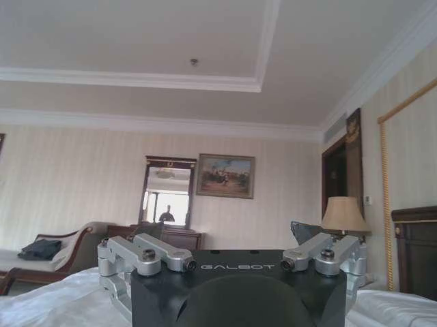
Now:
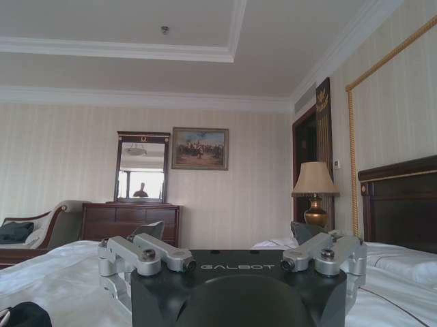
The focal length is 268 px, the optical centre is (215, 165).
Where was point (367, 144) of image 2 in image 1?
[402, 181]
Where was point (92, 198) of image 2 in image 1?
[118, 220]
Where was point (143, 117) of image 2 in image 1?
[171, 143]
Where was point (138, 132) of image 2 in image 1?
[166, 157]
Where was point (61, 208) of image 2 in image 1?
[86, 229]
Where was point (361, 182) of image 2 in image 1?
[395, 222]
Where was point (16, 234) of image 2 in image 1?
[44, 252]
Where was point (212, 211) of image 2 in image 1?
[235, 240]
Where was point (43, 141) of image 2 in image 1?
[77, 163]
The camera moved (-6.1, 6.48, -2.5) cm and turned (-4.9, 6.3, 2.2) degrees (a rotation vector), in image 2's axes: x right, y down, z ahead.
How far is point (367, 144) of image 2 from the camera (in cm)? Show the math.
In image 1: (402, 181)
Lens distortion: small
Corrected for the turn = (402, 181) rotated by (4.9, -6.3, -2.2) degrees = (361, 152)
Parallax in y = 152 - 144 = 8 px, too small to triangulate
Depth ≈ 209.3 cm
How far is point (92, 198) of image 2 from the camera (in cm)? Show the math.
In image 1: (118, 220)
Lens distortion: small
Corrected for the turn = (118, 220) rotated by (4.9, -6.3, -2.2) degrees = (87, 203)
Parallax in x = 87 - 92 = -5 px, too small to triangulate
Depth ≈ 367.2 cm
